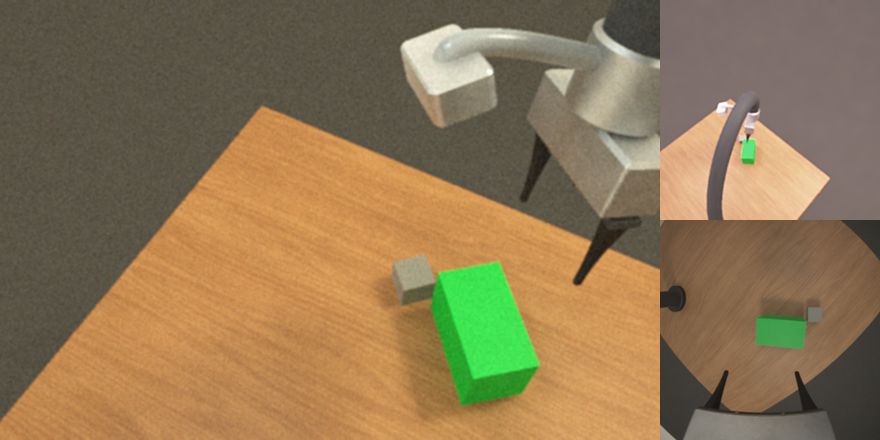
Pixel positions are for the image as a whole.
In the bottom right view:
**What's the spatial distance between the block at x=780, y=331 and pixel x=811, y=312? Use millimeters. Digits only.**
85

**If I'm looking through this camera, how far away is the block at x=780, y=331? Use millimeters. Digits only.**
277

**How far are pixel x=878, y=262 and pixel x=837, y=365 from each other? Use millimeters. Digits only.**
1107

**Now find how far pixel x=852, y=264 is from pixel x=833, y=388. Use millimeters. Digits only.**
1313

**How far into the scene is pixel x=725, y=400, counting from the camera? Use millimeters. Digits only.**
429

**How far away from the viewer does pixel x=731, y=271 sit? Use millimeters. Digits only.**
331

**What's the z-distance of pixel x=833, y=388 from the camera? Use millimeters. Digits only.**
1232

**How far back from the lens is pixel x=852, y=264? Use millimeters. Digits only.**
282

